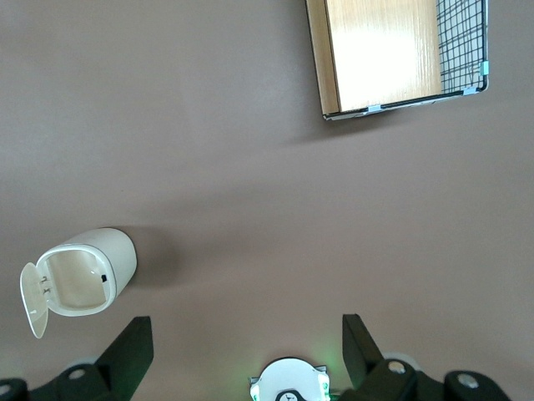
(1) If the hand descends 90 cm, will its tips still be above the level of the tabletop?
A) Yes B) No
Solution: B)
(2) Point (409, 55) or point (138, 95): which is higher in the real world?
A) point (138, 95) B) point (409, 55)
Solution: B)
